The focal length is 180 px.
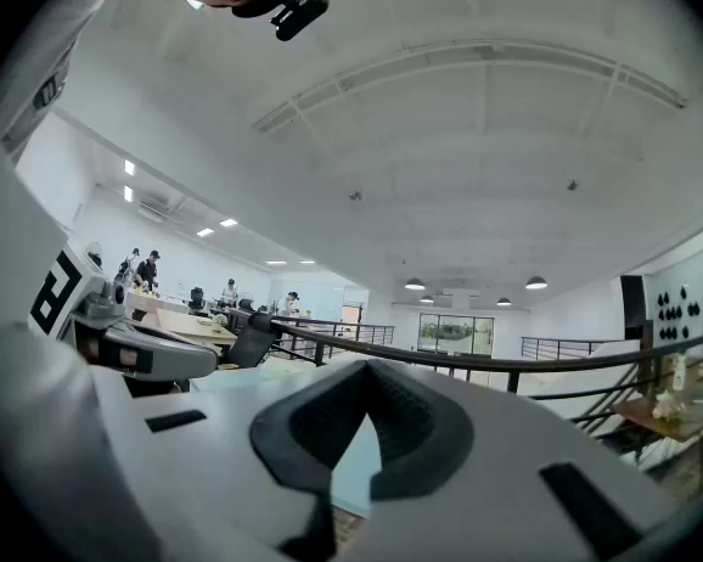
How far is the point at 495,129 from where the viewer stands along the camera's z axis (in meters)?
1.47

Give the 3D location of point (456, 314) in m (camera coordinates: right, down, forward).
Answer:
(4.094, 1.358, 6.458)

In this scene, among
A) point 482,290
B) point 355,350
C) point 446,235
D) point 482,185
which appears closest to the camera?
point 355,350

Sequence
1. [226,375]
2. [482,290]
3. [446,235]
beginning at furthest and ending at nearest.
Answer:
[482,290], [446,235], [226,375]

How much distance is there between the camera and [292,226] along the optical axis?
293.4cm

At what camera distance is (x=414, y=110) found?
5.391ft

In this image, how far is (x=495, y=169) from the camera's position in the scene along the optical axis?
2.05 metres

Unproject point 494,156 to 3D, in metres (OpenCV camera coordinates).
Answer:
(2.040, -1.803, 1.847)

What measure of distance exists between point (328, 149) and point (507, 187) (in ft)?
10.12

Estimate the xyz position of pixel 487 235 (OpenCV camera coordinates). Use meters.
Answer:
(3.213, -1.067, 3.601)

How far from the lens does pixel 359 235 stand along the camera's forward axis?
4704 mm

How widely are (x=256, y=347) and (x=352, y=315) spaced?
4773 millimetres

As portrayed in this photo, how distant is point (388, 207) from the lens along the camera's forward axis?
3.70 metres

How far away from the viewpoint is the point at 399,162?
2.54 m

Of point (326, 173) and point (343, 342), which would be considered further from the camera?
point (326, 173)

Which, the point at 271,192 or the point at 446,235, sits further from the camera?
the point at 446,235

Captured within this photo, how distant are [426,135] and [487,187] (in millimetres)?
1481

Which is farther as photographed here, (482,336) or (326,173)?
(482,336)

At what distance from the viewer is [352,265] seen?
4.66m

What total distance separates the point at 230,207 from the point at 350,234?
2831 millimetres

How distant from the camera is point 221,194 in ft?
6.14

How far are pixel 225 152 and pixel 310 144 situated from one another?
129.8cm

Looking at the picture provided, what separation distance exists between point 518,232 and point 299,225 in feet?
15.50
